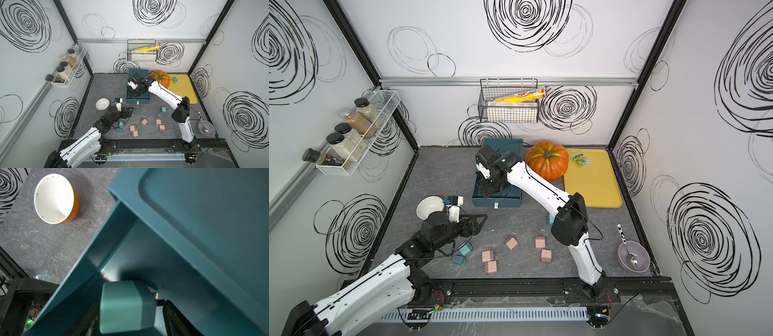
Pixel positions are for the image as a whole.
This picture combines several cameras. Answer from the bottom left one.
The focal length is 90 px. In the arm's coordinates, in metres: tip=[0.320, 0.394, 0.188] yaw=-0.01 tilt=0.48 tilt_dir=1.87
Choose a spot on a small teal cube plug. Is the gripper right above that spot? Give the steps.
Small teal cube plug: at (123, 304)
Spot straight below the gripper: (132, 305)
Offset right in the image ≈ -0.003 m
Offset up in the image ≈ 0.014 m
Image right, in the arm's axes = (cos(yaw), sin(yaw)) = (cos(-0.01), sin(-0.01)) = (1.000, -0.010)
Image up, in the arm's axes = (-sin(yaw), cos(yaw)) = (0.010, 1.000)
Move = offset right × image right + offset up × image up = -0.003 × (1.000, -0.010) + 0.014 × (0.010, 1.000) = (-0.003, 0.014) m
Target = tip + move = (0.320, 0.394) + (-0.003, 0.014) = (0.317, 0.408) m
Distance to move = √((-0.003)² + 0.014²) = 0.014 m
Lined up (within 0.02 m)? 0.014 < 0.02, so yes
